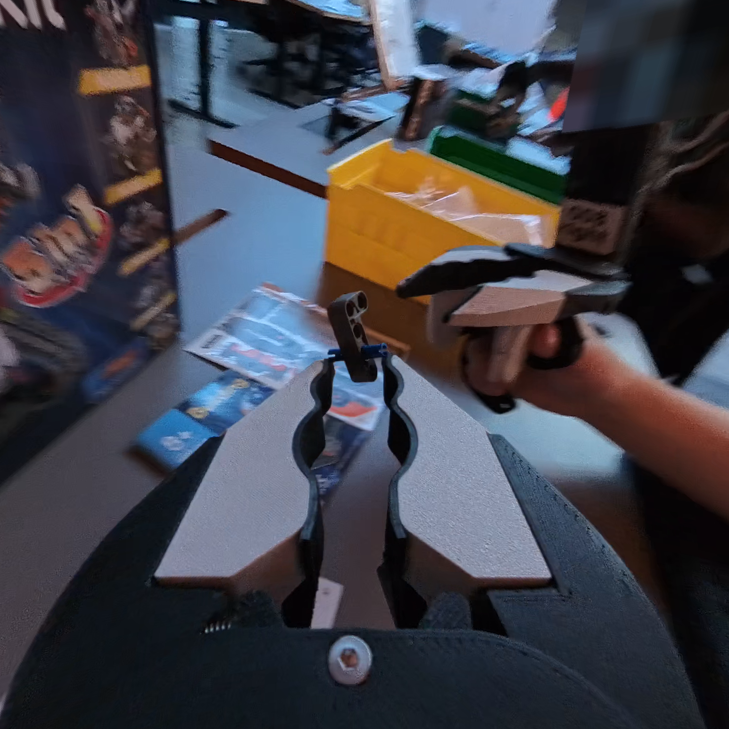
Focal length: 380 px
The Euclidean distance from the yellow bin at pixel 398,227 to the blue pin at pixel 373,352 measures 12.4 inches.
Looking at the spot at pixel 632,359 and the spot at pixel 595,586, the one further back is the spot at pixel 632,359.
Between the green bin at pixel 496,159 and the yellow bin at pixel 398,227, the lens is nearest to the yellow bin.
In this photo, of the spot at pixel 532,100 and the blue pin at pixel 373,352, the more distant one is the spot at pixel 532,100.
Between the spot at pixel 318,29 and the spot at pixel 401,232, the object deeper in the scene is the spot at pixel 318,29.
